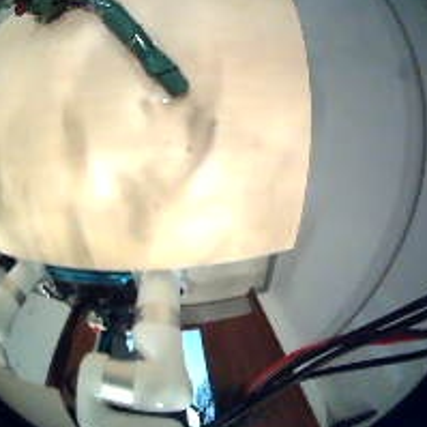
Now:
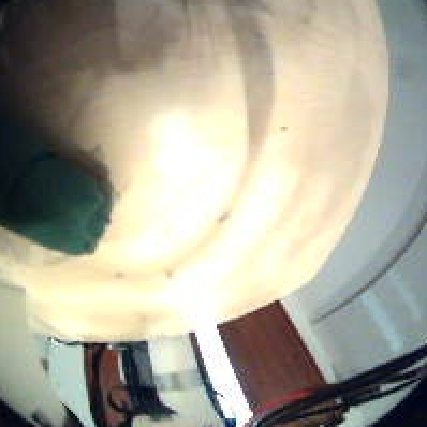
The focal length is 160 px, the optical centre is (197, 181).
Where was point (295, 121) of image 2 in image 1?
[230, 101]
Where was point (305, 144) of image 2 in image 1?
[236, 108]
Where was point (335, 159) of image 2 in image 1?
[255, 118]
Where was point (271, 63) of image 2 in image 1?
[222, 86]
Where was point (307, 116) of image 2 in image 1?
[235, 100]
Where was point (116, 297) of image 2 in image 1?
[158, 165]
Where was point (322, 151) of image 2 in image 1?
[245, 112]
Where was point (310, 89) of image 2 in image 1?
[235, 92]
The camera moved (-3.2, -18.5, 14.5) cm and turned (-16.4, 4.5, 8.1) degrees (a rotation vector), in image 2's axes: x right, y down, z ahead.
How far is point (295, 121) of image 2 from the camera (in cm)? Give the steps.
Match in image 1: (230, 101)
Lens distortion: too large to triangulate
Depth by eye ≈ 6.6 cm
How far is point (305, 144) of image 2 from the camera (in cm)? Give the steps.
Match in image 1: (236, 108)
Lens distortion: too large to triangulate
Depth by eye ≈ 7.4 cm
